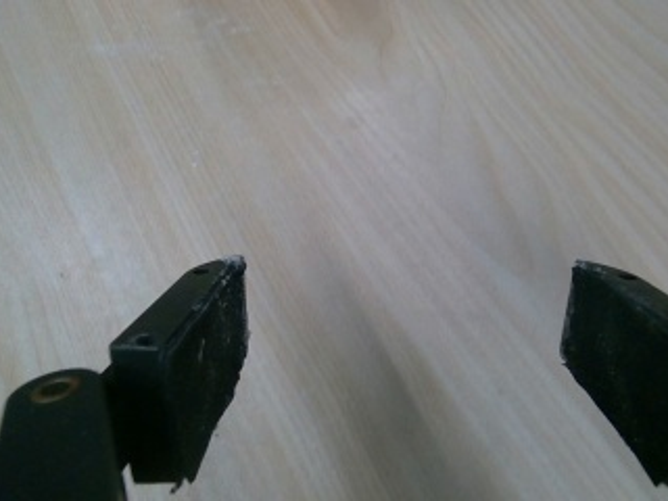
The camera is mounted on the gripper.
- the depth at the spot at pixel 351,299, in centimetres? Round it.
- 16 cm.
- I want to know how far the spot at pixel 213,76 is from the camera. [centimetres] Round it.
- 19 cm.
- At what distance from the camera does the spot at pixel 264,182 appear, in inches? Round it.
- 7 in.
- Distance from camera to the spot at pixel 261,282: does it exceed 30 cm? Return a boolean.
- False
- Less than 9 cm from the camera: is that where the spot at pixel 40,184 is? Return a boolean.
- False
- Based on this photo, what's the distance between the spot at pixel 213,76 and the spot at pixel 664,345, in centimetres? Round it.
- 18 cm.
